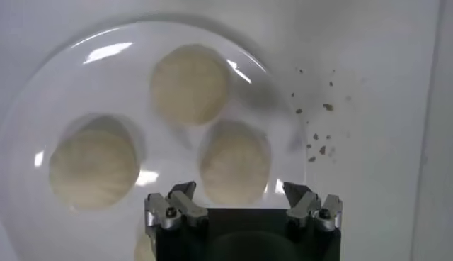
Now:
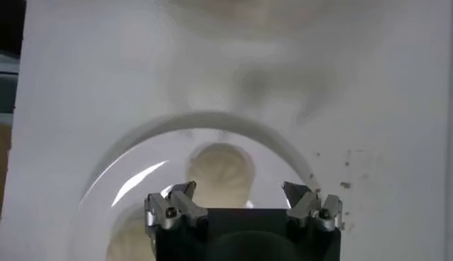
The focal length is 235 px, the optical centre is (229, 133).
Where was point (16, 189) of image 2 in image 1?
out of view
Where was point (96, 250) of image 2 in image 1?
[41, 168]
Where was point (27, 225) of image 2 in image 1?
out of view
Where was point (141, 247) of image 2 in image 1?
[95, 159]
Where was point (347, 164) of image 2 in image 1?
[330, 86]
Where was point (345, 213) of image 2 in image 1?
[326, 139]
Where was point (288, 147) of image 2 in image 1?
[269, 63]
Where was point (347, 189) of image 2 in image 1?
[330, 113]
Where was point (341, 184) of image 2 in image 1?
[324, 107]
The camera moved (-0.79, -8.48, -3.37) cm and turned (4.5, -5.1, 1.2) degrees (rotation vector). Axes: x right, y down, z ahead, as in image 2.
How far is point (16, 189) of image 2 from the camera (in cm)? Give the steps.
In image 1: out of view, so can't triangulate
Depth by eye ≈ 29.6 cm
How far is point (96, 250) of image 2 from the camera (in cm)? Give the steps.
In image 1: (41, 168)
Lens distortion: small
Corrected for the turn = (41, 168) rotated by (-4.5, 5.1, -1.2) degrees = (72, 188)
Parallax in y = 188 − 250 = -62 px
Pixels from centre = 188 − 133 = 55 px
Depth = (focal length × move down − pixels from centre × move ahead) ÷ parallax = (235 × (-8.48) − 55 × (-3.37)) ÷ (-62) = (-1992.8 − (-185.35)) ÷ (-62) = -1807.45 ÷ (-62) = 29.2 cm
